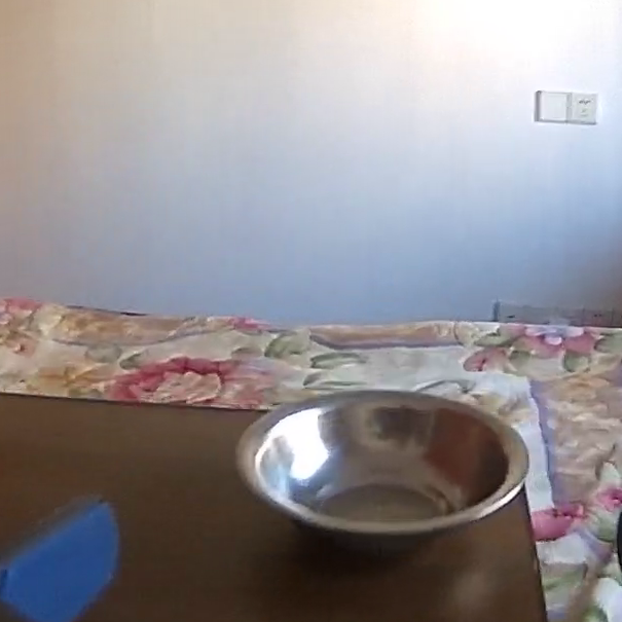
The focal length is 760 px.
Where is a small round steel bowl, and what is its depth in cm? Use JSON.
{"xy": [380, 472], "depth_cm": 37.3}
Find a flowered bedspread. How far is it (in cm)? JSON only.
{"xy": [558, 383], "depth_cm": 118.4}
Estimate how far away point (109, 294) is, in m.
2.24
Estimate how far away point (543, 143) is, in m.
1.98
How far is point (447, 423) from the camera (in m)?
0.37
